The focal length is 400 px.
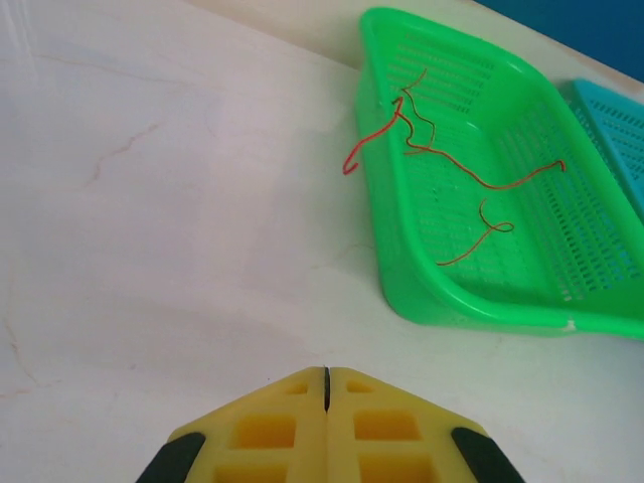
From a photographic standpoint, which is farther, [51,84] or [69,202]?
[51,84]

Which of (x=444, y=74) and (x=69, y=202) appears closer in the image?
(x=69, y=202)

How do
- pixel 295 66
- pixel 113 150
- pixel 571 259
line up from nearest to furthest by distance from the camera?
pixel 113 150 → pixel 571 259 → pixel 295 66

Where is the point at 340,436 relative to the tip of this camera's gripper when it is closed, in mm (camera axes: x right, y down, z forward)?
(1, -4, -31)

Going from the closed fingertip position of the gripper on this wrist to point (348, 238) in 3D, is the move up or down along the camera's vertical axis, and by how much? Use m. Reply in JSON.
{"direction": "up", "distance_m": 0.037}

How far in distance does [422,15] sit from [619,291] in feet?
1.22

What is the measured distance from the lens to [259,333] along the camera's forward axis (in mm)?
282

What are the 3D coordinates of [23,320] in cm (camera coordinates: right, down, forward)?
(-18.0, 4.8, 23.5)

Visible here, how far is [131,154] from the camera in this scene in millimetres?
327

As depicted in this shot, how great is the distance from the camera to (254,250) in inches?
12.51

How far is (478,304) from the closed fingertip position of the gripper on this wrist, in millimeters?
173

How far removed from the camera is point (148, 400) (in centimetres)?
23.5

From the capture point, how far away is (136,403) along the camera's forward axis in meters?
0.23

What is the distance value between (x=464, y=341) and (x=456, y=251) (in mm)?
93

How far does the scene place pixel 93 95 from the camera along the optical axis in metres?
0.35

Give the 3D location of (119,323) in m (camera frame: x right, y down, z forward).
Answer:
(-0.131, 0.053, 0.253)

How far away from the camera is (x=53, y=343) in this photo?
9.21 inches

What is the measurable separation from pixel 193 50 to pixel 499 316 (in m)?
0.40

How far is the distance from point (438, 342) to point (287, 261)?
143 millimetres

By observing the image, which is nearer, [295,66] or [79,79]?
[79,79]

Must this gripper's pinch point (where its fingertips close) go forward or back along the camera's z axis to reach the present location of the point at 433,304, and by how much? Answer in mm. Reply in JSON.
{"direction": "forward", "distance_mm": 183}

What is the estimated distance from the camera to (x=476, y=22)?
0.48 meters

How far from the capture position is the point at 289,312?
0.30 m

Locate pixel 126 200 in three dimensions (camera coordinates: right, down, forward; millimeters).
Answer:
(-151, -31, 302)

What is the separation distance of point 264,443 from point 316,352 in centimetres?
22.1

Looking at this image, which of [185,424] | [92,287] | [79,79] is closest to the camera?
[185,424]

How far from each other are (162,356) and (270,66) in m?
0.35
